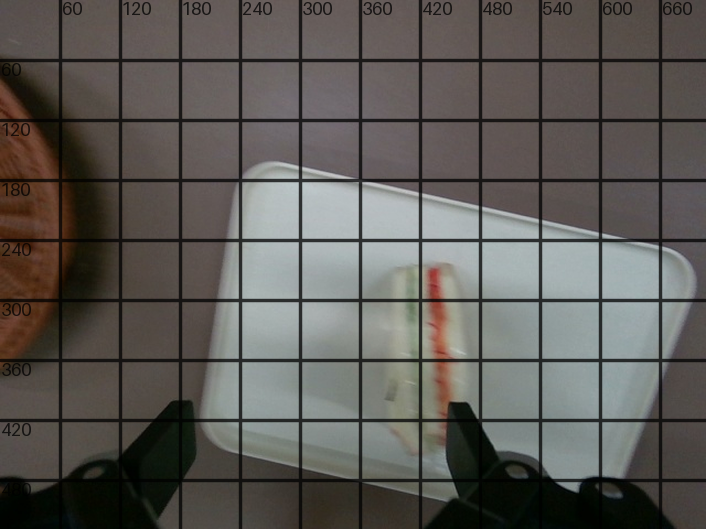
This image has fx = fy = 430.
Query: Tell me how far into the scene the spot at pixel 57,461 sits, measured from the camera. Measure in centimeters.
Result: 41.8
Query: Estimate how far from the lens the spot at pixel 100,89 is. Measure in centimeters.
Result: 35.2
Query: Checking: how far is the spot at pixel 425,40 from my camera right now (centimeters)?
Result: 33.1
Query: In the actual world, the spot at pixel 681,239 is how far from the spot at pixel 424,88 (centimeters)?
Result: 24.1
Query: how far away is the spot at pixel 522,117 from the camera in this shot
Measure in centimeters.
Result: 33.6
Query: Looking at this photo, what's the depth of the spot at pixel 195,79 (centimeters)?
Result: 34.7
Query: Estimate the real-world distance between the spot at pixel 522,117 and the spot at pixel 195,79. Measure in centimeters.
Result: 26.4
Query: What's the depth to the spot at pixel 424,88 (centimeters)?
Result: 33.8
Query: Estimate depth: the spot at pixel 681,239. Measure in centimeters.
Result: 34.5
